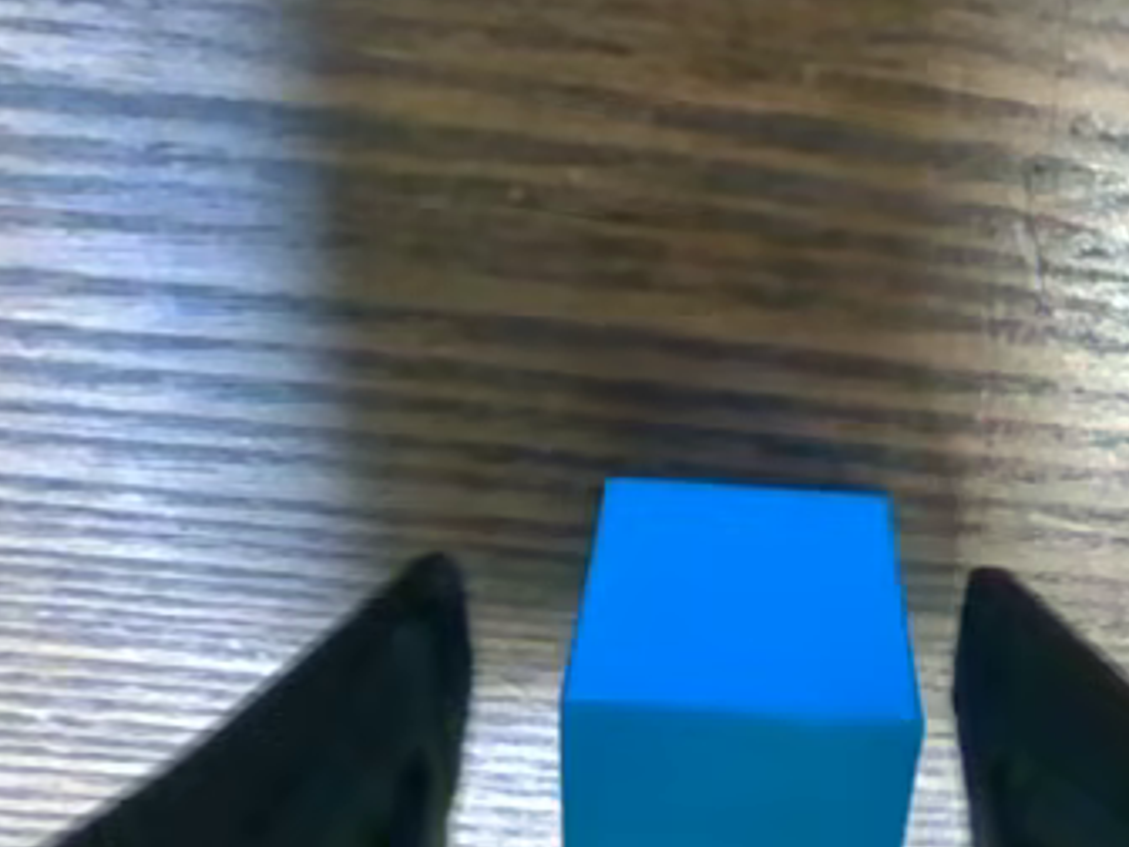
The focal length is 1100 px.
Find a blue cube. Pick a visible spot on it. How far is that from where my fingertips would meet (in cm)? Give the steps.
Where the fingertips would meet: pixel (710, 625), depth: about 9.9 cm
Blue cube: pixel (737, 683), depth: about 7.7 cm
Forward = object depth - fingertip depth = 7.7 - 9.9 = -2.2 cm
Right of the fingertips: about 0.2 cm
Down from the fingertips: about -0.3 cm
Distance = sqrt(forward^2 + right^2 + down^2) = sqrt((-2.2)^2 + 0.2^2 + (-0.3)^2) = 2.2 cm
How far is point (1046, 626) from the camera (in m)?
0.082
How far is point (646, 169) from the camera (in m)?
0.087
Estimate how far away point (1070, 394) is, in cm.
9.5
